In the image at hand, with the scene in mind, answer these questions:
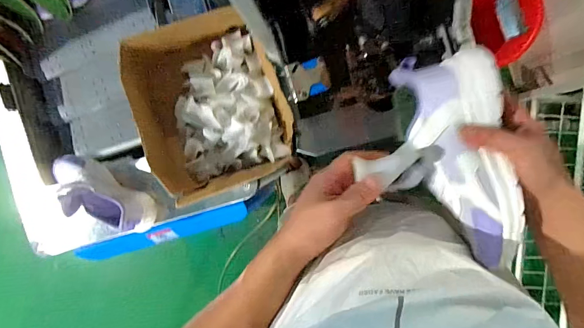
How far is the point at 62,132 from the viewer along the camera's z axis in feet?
2.802

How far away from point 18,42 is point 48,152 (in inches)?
10.47

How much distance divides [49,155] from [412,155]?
0.870 meters

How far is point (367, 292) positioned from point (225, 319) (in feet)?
0.539

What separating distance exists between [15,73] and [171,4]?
1.397 ft

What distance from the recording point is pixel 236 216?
0.853 metres

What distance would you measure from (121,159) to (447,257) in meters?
0.775

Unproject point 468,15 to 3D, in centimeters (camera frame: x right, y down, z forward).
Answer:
(32.2, -27.2, 62.0)

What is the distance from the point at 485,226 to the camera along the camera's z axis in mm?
385

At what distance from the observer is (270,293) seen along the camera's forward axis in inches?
15.38

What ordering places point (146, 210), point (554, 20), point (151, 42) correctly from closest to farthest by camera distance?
point (151, 42) → point (146, 210) → point (554, 20)

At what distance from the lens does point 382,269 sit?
350mm

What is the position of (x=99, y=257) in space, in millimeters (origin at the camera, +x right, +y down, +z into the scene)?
(-521, 254, 906)

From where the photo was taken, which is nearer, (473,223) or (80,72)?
(473,223)

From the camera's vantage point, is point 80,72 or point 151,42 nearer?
point 151,42

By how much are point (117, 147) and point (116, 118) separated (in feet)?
0.253

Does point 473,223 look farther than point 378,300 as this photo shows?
Yes

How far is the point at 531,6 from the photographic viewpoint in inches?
41.79

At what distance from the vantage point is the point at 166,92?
0.683 metres

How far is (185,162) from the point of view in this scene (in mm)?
715

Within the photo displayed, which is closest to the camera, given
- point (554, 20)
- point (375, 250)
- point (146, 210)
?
point (375, 250)

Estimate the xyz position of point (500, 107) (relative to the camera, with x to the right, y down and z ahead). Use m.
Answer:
(0.236, -0.064, 0.389)

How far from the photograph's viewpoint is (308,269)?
40.7 cm
